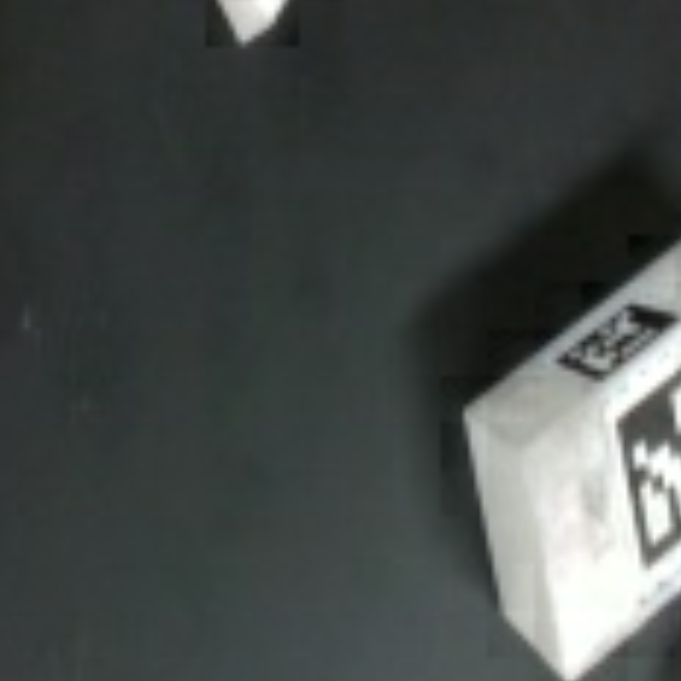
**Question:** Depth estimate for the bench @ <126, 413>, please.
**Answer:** From the lens, the bench @ <126, 413> is about 0.196 m away.

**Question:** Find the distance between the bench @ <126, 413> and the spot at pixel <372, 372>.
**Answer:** The Euclidean distance from the bench @ <126, 413> to the spot at pixel <372, 372> measures 0.055 m.

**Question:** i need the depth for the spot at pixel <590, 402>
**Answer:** The z-distance from the camera to the spot at pixel <590, 402> is 0.194 m.

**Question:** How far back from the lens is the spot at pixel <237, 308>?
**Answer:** Measured from the camera, the spot at pixel <237, 308> is 0.201 m away.

